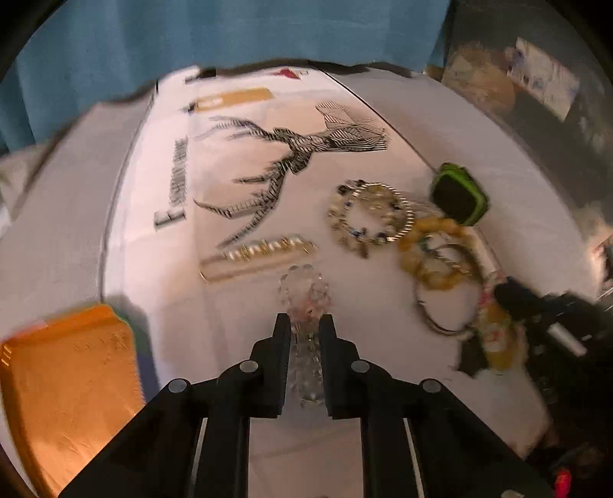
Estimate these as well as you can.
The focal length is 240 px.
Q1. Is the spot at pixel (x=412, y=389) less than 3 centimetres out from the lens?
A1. no

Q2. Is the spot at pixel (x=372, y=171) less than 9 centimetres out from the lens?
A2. no

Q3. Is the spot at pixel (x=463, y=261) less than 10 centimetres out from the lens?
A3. no

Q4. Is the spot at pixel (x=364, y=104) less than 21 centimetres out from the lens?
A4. no

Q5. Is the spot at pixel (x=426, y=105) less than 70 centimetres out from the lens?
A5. yes

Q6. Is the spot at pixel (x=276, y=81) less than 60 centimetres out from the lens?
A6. yes

